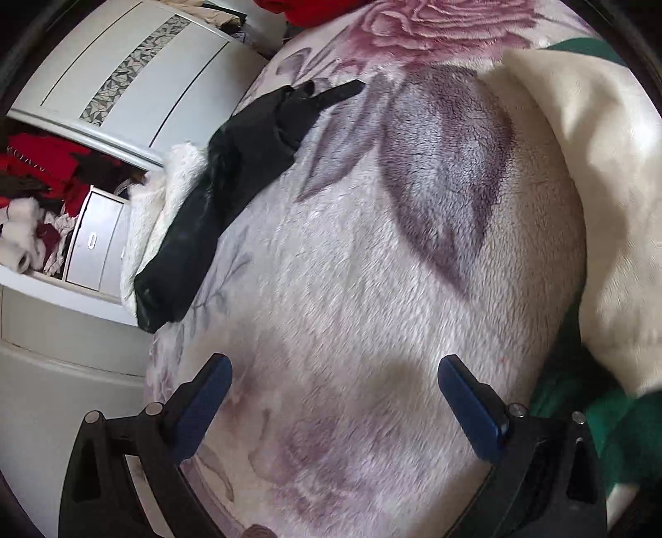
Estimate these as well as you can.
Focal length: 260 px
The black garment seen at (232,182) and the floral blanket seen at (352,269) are 21cm apart.
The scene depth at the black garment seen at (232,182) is 28cm.
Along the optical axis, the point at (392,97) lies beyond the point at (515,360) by 9cm.
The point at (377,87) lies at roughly 20cm from the camera.
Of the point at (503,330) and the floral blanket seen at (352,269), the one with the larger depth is the floral blanket seen at (352,269).
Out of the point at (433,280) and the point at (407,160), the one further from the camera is the point at (407,160).
